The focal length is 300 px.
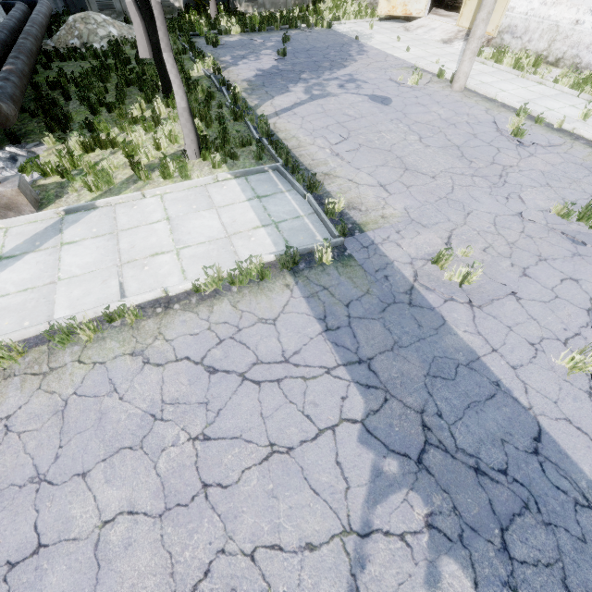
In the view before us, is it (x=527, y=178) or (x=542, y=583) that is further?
(x=527, y=178)

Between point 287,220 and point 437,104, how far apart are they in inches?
328

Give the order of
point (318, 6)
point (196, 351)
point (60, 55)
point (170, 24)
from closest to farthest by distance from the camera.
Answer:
1. point (196, 351)
2. point (60, 55)
3. point (170, 24)
4. point (318, 6)

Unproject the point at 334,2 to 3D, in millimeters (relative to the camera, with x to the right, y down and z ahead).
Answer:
(3007, -23006, 23188)

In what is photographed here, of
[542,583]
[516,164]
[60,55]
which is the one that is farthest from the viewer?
[60,55]

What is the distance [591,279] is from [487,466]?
4.20 metres

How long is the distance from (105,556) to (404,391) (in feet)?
12.1

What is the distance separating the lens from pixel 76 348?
4.30m

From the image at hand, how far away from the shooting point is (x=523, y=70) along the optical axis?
12.8 m

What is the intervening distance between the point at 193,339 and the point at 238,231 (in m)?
2.51

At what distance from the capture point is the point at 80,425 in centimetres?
364

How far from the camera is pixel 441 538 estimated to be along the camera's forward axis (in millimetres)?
3000

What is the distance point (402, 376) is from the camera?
4.08 metres

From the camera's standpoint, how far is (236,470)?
3.36 meters

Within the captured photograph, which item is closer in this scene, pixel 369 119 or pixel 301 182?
pixel 301 182

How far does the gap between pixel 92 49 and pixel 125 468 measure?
61.5 feet

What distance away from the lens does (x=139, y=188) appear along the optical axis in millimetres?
6906

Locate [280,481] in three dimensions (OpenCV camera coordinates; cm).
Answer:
(-17, 206, 329)

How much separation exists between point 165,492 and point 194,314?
92.8 inches

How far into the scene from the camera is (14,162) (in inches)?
282

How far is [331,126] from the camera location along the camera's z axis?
915cm

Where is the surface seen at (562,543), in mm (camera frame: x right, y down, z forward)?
(2692, 2496, 2986)

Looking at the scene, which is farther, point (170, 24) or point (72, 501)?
point (170, 24)
